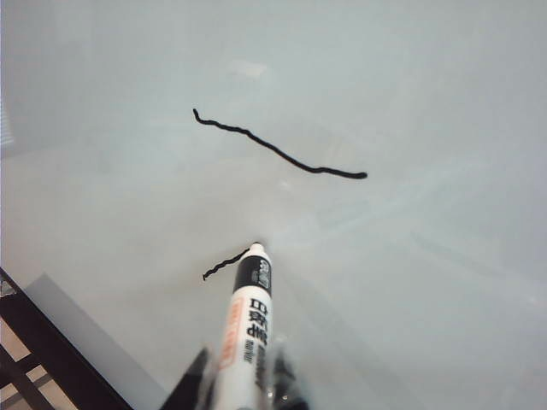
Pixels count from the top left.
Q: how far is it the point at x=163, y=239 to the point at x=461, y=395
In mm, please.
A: Somewhere around 179 mm.
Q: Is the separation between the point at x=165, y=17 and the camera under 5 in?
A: No
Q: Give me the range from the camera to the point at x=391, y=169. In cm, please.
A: 14.2 cm from the camera.
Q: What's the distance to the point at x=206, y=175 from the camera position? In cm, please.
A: Somewhere near 20.2 cm.
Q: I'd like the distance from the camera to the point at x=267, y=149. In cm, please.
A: Around 17.2 cm.
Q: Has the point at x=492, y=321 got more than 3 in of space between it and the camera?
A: Yes
